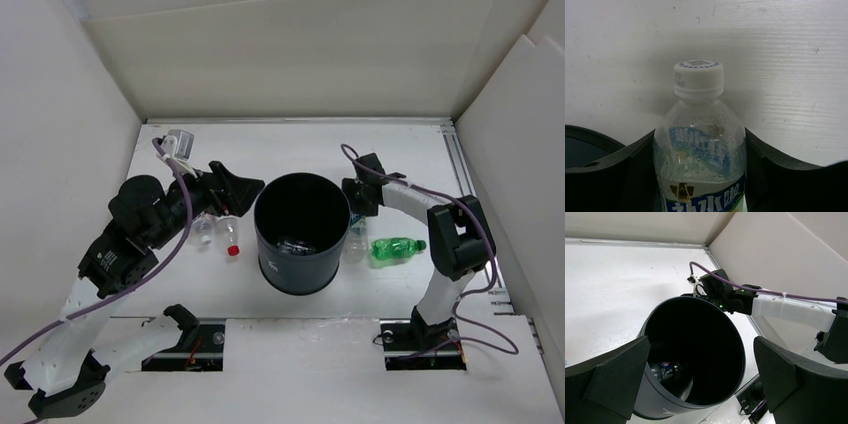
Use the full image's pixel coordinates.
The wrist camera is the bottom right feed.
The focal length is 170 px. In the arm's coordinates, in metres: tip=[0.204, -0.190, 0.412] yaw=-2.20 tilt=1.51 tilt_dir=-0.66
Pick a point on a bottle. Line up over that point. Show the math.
Bottle: at (664, 371)
Where the gripper would land: (626, 405)
Gap right in the picture: about 0.069 m
Gap up in the picture: about 0.084 m
Picture right, in the arm's axes = (cos(yaw), sin(yaw)) = (cos(-2.20), sin(-2.20)) = (-0.589, -0.808)
Picture up, in the arm's axes = (-sin(yaw), cos(yaw)) = (0.808, -0.589)
Move = gap right * picture right + gap up * picture up = 0.069 * (-0.589, -0.808) + 0.084 * (0.808, -0.589) = (0.027, -0.105) m
New position = tip + move = (0.204, -0.190) + (0.027, -0.105) = (0.231, -0.295) m
Distance to move = sqrt(0.027^2 + (-0.105)^2) = 0.108 m
Already lined up (within 0.02 m)? 0.108 >= 0.02, so no
